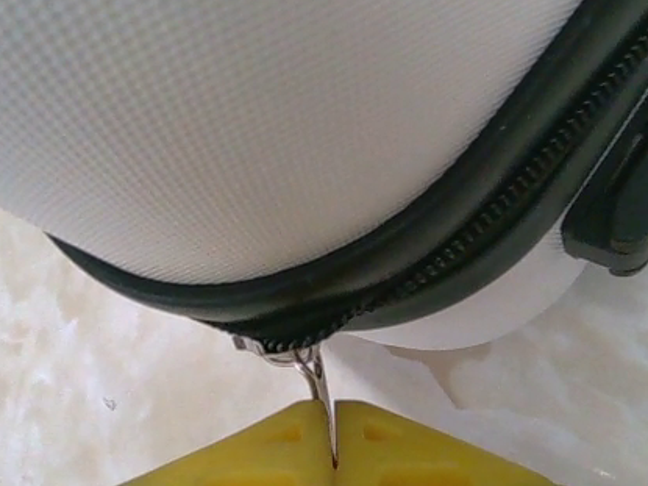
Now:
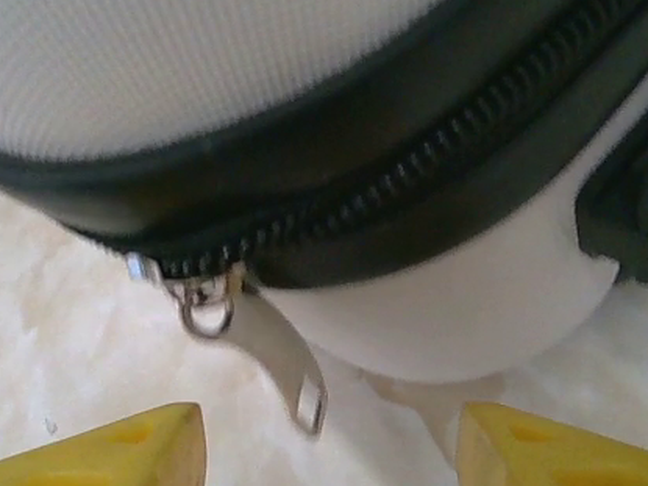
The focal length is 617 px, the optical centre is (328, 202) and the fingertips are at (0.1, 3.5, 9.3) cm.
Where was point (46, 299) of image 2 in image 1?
[78, 291]
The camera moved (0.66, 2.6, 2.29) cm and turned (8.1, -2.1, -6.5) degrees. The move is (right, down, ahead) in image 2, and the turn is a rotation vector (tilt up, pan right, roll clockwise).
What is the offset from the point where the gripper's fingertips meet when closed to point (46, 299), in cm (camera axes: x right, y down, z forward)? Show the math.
Match in image 1: (78, 291)
Lens distortion: small
Without the rotation = (78, 291) rotated by (-8.1, 2.1, 6.5) degrees = (84, 352)
Shift in y = 352 - 299 = 53 px
Pixels from centre = 352 - 202 = 150 px
Depth = (focal length * move down - pixels from centre * move ahead) / shift = (617 * 2.6 - 150 * 2.29) / 53 = (1604.2 - 343.5) / 53 = 1260.7 / 53 = 23.8 cm
Right of the camera = (x - centre x) * depth / focal length = (46 - 328) * 23.8 / 617 = -10.9 cm
Down from the camera = (y - centre y) * depth / focal length = (299 - 202) * 23.8 / 617 = 3.7 cm
Offset = (right, down, depth) - fingertips = (-10.9, 3.7, 23.8) - (0.1, 3.5, 9.3) = (-11.0, 0.2, 14.5) cm
Between the fingers? no
